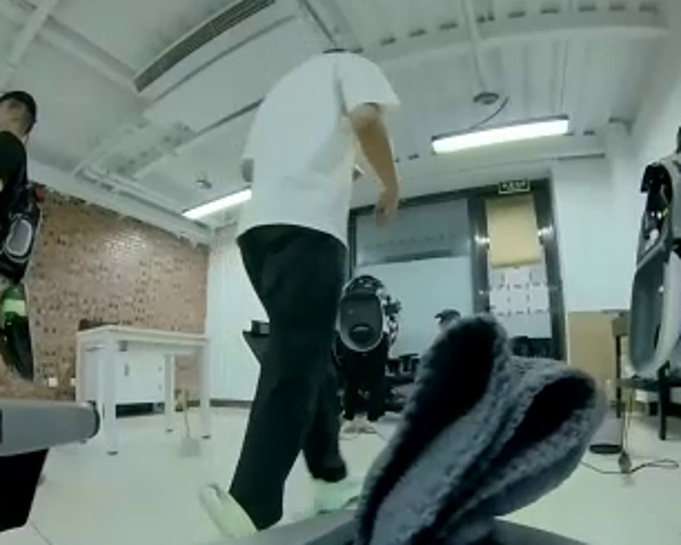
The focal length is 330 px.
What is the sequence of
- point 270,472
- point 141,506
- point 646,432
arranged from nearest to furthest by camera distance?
point 270,472
point 141,506
point 646,432

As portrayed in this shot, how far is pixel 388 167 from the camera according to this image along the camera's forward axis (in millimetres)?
980

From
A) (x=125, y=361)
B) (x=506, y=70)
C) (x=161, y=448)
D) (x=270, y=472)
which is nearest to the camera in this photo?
(x=270, y=472)

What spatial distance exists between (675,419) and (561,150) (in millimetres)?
2812

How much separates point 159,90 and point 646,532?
3.880 meters

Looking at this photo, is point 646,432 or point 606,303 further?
point 606,303

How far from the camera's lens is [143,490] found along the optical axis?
113.5 centimetres

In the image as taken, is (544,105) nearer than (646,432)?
No

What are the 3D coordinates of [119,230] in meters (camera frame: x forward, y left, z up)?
(4.123, 2.783, 0.614)

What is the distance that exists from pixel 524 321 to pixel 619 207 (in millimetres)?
1493

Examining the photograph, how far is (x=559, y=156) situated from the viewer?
3.077 m

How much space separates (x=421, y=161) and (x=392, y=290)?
1538 millimetres

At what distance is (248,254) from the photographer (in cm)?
94.2

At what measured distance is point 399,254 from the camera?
4.099 m

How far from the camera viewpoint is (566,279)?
2751mm

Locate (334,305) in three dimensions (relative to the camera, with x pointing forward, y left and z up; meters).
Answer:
(0.852, 0.015, -0.082)

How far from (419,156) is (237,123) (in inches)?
76.36

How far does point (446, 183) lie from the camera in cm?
390.2

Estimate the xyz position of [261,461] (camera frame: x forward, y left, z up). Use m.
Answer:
(0.709, 0.200, -0.426)

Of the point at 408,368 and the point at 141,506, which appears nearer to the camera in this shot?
the point at 141,506

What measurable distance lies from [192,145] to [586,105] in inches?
150.87

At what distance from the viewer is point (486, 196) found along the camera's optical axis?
3703 mm

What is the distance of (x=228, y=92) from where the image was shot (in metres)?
2.792
